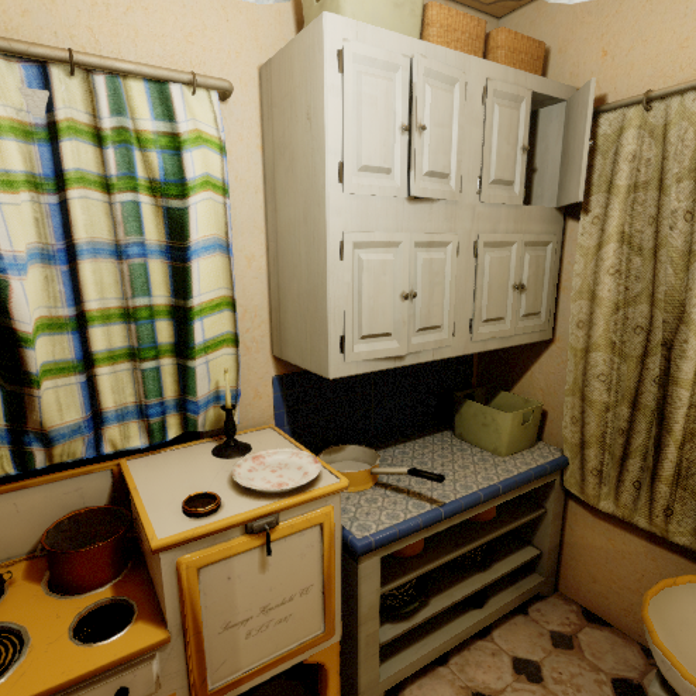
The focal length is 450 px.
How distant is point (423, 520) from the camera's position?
169 cm

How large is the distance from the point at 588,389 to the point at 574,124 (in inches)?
44.5

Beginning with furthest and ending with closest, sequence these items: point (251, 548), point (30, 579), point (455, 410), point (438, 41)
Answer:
point (455, 410) > point (438, 41) > point (30, 579) > point (251, 548)

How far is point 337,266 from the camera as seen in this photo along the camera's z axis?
59.3 inches

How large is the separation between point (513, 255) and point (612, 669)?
1851 millimetres

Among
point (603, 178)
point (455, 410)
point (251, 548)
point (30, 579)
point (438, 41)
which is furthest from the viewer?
point (455, 410)

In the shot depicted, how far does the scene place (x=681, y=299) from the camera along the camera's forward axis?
1.71m

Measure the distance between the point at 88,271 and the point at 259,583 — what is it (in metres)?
1.13

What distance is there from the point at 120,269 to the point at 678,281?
1.99m

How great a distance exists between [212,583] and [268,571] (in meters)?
0.18

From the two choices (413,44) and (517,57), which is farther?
(517,57)

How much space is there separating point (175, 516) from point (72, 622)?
0.40 metres

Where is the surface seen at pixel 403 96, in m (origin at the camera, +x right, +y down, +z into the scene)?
(0.18, -0.84, 1.53)

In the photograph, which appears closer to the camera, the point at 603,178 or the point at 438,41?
the point at 438,41

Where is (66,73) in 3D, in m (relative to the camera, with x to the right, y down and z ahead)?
(-0.84, -0.82, 1.33)

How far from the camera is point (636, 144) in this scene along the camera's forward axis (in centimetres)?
182

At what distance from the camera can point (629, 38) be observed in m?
1.90

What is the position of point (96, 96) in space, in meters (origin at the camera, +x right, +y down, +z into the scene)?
(-0.79, -0.78, 1.38)

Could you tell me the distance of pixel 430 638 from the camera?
1962 mm

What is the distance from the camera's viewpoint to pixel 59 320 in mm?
1446

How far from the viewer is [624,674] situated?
77.5 inches

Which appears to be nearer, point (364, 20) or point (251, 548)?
point (251, 548)

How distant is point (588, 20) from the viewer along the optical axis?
2017 mm
